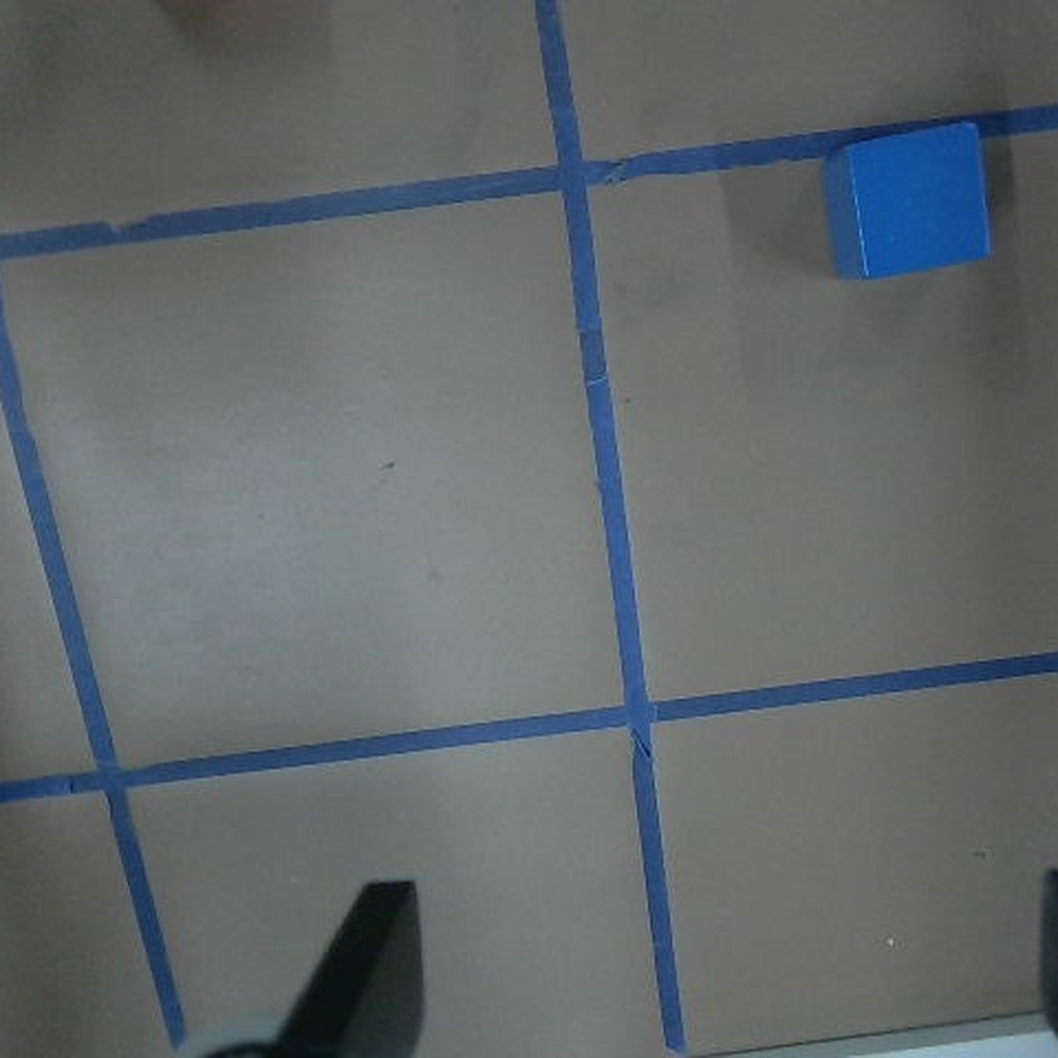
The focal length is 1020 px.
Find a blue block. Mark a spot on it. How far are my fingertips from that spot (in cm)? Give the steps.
Where the fingertips would meet: at (725, 905), depth ≈ 16.0 cm
Blue block: at (904, 197), depth ≈ 37.9 cm
Ahead = object depth − fingertip depth = 37.9 − 16.0 = 21.9 cm
Right of the fingertips ≈ 8.1 cm
Down from the fingertips ≈ -18.1 cm
Distance = √(ahead² + right² + down²) = √(21.9² + 8.1² + (-18.1)²) = 29.5 cm
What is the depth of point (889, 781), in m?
0.490
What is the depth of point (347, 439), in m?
0.441
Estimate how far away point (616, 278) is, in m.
0.430
